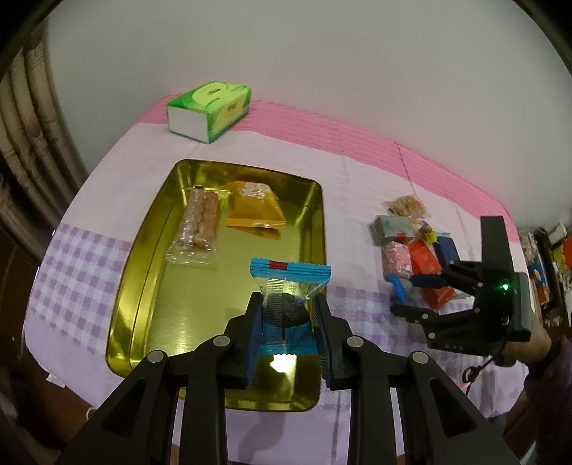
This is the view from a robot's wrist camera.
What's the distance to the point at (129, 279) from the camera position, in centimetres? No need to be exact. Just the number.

16

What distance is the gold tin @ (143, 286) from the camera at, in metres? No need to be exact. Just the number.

0.18

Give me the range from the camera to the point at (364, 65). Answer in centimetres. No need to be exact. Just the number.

32

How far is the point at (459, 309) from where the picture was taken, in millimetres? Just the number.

262

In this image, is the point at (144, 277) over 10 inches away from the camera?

no

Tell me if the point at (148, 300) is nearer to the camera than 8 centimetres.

no

